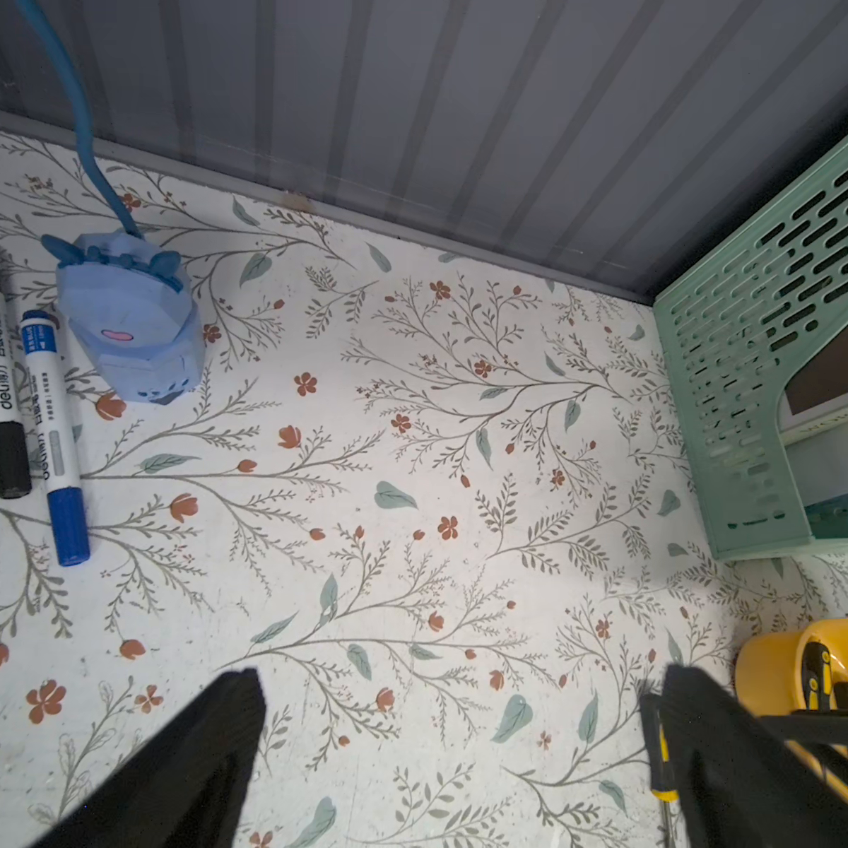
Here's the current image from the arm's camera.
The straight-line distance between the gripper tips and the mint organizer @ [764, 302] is 417 millimetres.
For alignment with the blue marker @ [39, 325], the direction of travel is left.
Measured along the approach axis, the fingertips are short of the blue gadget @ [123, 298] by 163 millimetres.
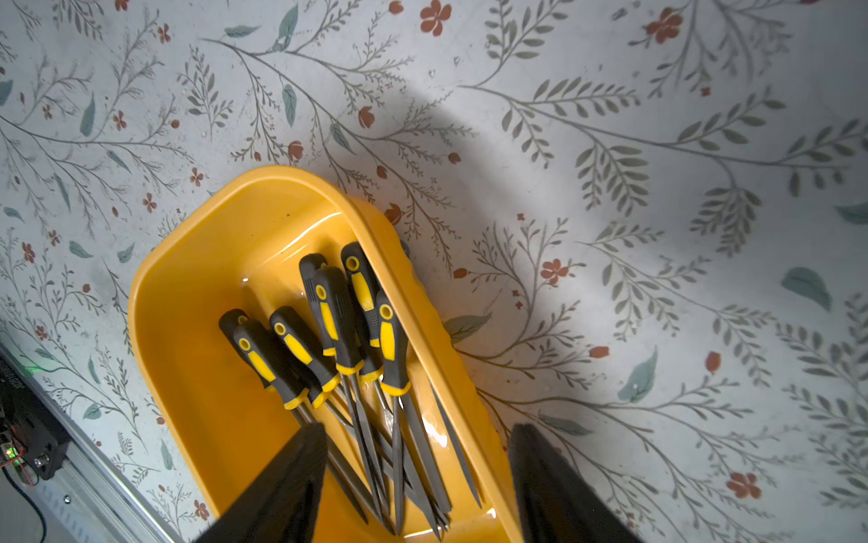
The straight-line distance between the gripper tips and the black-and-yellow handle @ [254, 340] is 145 millimetres.
